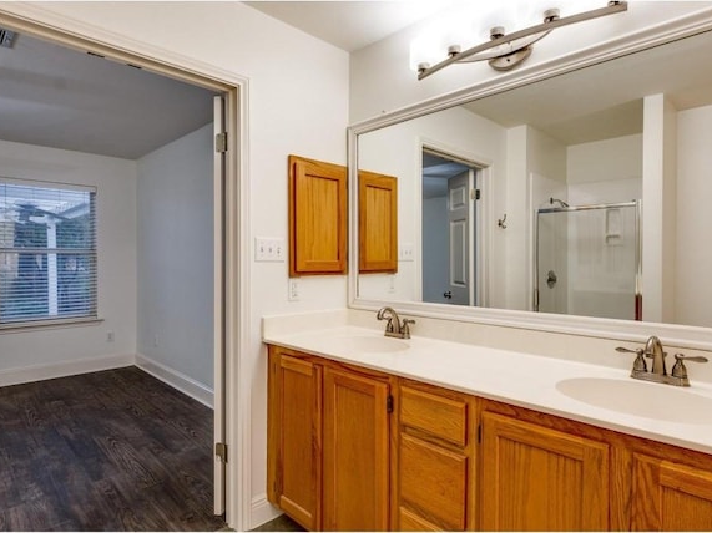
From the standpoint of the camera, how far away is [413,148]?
7.09 ft

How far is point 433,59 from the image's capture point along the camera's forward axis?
6.17 feet

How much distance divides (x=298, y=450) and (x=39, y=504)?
4.77 feet

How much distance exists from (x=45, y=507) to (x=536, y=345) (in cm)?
251

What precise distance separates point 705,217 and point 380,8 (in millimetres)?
1564

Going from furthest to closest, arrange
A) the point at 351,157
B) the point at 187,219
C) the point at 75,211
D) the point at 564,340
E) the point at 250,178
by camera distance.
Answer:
the point at 75,211 → the point at 187,219 → the point at 351,157 → the point at 250,178 → the point at 564,340

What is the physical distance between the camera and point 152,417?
10.8ft

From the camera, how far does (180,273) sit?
13.2ft

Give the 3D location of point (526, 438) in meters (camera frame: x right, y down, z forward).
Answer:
(0.47, 0.48, 1.14)

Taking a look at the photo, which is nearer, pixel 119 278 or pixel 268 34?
pixel 268 34

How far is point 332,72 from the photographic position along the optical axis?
2.29 meters

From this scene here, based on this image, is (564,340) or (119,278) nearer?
(564,340)

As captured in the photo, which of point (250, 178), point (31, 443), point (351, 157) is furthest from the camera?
point (31, 443)

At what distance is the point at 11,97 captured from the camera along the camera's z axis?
3.03m

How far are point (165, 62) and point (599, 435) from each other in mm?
1968

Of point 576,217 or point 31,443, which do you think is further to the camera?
point 31,443

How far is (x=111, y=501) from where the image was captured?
86.1 inches

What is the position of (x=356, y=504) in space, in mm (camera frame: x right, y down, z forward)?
(1, 923, 1615)

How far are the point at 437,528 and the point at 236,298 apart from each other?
4.03 feet

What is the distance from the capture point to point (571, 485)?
1071 mm

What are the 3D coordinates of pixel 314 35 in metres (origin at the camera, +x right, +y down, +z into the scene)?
(-0.21, -1.20, 2.18)

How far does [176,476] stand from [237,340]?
1103 millimetres

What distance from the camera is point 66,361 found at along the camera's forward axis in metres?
4.53
